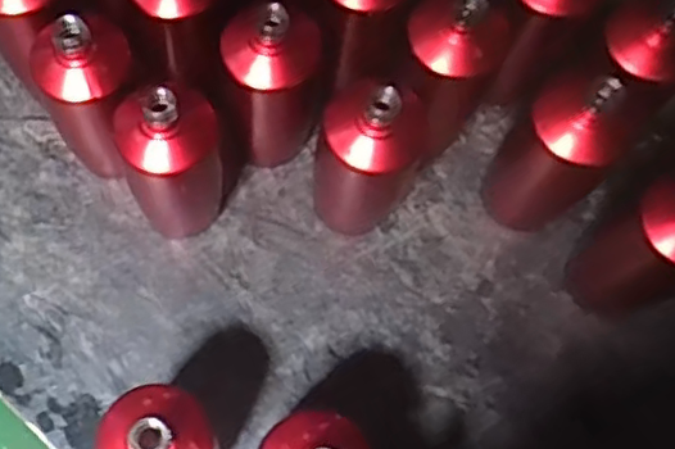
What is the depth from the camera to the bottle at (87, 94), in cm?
69.9
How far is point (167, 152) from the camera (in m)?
0.641
